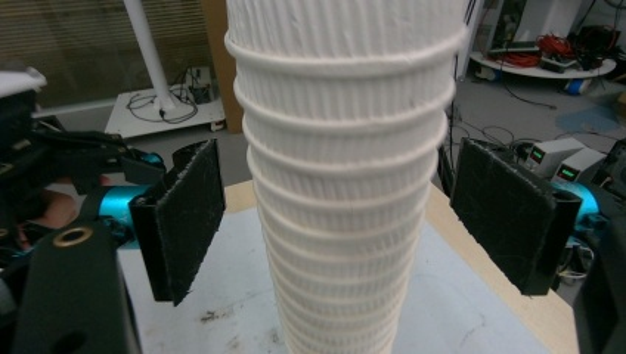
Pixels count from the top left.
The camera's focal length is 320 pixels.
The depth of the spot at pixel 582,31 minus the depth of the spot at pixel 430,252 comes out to 1.93 m.
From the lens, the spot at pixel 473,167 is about 0.10 m away.
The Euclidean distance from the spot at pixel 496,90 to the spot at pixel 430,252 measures 2.24 m.
